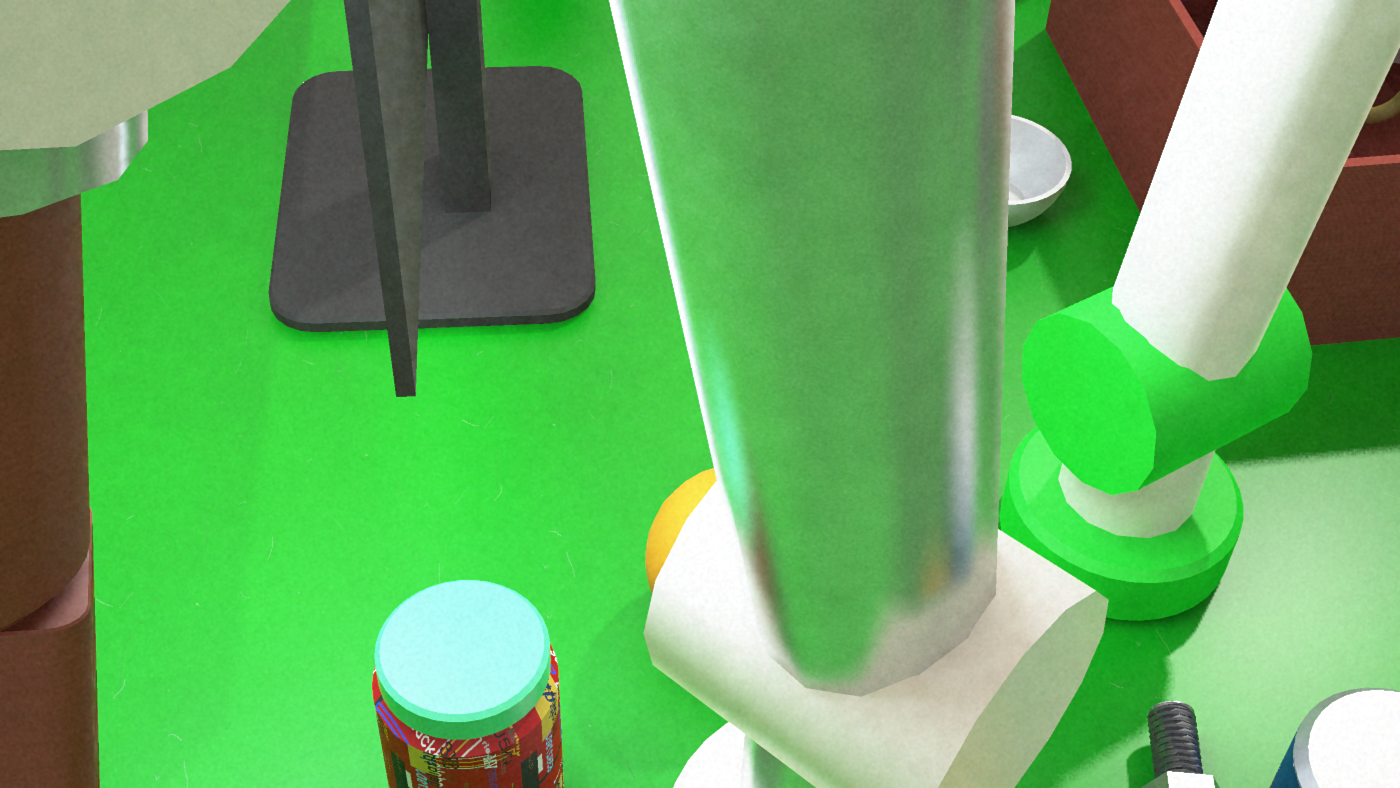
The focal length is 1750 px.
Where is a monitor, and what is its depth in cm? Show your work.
Position in the image: (474, 208)
Edge pixels: (280, 198), (589, 198)
Apparent size = 589 - 280 = 309 px
Physical size ≈ 16.9 cm
Depth = focal length × physical size / apparent size = 1750 × 16.9 / 309 = 95.7 cm
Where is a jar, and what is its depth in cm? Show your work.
Position in the image: (468, 691)
Edge pixels: (372, 690), (558, 681)
Apparent size = √((558 - 372)² + (690 - 681)²) = 186 px
Physical size ≈ 6.7 cm
Depth = focal length × physical size / apparent size = 1750 × 6.7 / 186 = 63.0 cm
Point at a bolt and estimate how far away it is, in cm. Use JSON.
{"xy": [1176, 748], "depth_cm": 71.2}
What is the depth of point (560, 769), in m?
0.68
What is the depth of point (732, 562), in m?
0.55
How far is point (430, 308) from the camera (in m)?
0.90
